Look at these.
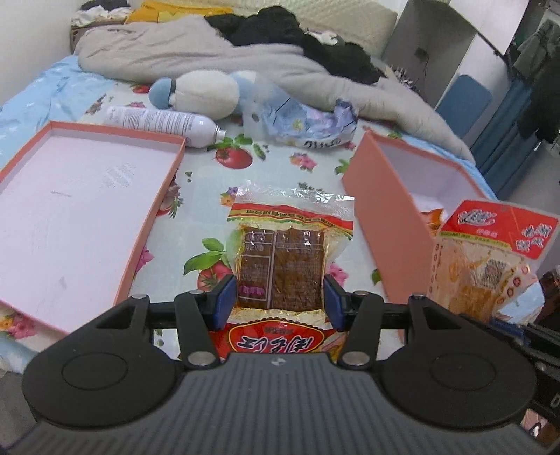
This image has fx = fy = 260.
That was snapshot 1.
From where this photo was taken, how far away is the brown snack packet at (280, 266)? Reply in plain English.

Seen from the camera, the brown snack packet at (280, 266) lies at a depth of 15 cm.

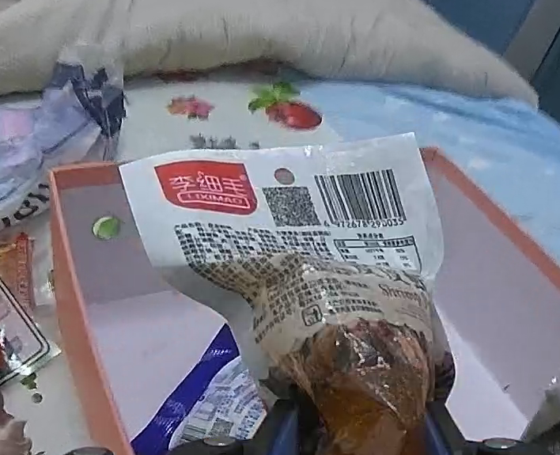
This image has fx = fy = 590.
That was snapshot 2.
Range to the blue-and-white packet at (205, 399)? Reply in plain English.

The depth of the blue-and-white packet at (205, 399) is 35 cm.

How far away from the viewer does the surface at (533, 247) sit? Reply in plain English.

In this image, the depth of the surface at (533, 247) is roughly 38 cm.

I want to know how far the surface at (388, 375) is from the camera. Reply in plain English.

The estimated depth of the surface at (388, 375) from the camera is 13 cm.

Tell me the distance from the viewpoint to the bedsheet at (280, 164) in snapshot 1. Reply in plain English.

The camera depth at the bedsheet at (280, 164) in snapshot 1 is 48 cm.

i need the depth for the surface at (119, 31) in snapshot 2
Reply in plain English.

The surface at (119, 31) in snapshot 2 has a depth from the camera of 63 cm.

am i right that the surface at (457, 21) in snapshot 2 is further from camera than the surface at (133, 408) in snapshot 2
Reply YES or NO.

YES

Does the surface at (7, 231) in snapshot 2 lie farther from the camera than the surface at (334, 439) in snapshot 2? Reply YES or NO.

YES

